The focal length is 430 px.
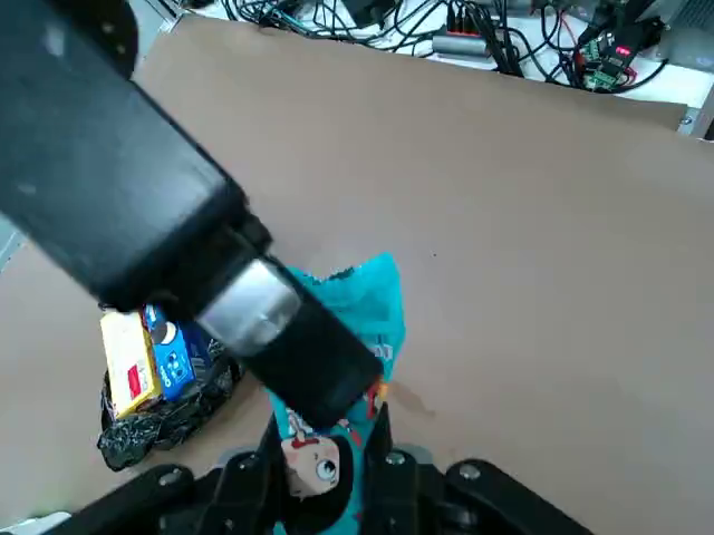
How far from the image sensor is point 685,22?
536 millimetres

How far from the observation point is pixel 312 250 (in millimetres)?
682

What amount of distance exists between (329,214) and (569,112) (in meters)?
0.374

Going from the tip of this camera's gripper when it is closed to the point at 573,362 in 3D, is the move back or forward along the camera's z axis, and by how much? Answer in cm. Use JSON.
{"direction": "forward", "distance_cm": 33.0}

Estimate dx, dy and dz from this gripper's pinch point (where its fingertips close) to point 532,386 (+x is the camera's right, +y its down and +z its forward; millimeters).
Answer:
(209, 80, 339)

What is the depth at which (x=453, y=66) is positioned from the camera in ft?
2.274

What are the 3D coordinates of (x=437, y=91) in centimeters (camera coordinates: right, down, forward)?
(12.7, -28.4, 68.8)

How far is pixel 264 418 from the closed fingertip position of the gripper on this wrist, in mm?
500

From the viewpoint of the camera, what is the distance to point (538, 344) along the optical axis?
0.507m

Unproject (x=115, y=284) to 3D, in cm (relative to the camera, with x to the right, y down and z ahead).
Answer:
(-5.2, 0.3, 9.2)

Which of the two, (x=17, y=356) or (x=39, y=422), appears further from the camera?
(x=17, y=356)

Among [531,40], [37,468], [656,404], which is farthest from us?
[37,468]

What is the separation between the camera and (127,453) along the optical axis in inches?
24.50

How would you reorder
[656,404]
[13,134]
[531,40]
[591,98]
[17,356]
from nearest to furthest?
[13,134] < [656,404] < [591,98] < [531,40] < [17,356]

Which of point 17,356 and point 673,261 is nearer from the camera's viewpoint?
point 673,261

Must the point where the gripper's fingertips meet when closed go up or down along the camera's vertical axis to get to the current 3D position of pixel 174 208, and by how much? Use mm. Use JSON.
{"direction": "up", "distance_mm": 68}

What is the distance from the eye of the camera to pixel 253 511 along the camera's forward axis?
8.9cm

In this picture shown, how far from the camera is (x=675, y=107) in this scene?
1.751 feet

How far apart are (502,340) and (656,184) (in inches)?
10.31

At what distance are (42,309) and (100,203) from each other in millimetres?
1033

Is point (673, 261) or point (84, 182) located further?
point (673, 261)

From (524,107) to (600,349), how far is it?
1.156 ft

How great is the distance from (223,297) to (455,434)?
0.475 meters

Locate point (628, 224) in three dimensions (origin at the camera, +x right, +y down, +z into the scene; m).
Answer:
(0.321, -0.054, 0.510)

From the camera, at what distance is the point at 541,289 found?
52.6 cm

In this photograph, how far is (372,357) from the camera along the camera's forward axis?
0.104m

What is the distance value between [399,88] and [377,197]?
205 mm
